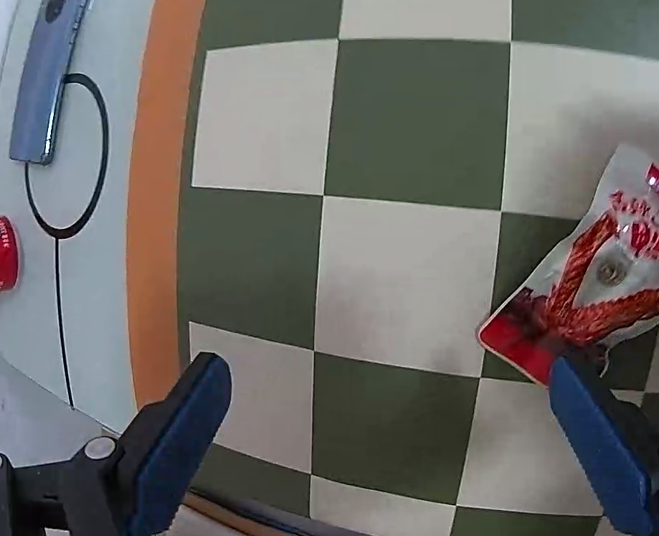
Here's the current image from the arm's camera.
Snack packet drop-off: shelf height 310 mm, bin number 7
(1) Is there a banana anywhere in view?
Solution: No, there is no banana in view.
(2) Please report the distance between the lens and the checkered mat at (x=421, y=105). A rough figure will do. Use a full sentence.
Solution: From the look of it, the checkered mat at (x=421, y=105) is 17cm from the camera.
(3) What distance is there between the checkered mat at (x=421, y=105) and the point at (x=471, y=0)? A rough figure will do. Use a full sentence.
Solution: The distance of the checkered mat at (x=421, y=105) from the point at (x=471, y=0) is about 5cm.
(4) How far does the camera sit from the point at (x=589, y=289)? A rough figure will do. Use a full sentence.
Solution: The distance between the camera and the point at (x=589, y=289) comes out to 14cm.
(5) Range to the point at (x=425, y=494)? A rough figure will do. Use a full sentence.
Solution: The point at (x=425, y=494) sits 20cm from the camera.
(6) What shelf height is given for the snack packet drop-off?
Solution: 310 mm
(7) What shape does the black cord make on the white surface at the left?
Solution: It makes an oval loop with a straight tail running down from it.
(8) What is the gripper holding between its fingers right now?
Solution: The gripper isn't holding anything between its fingers.
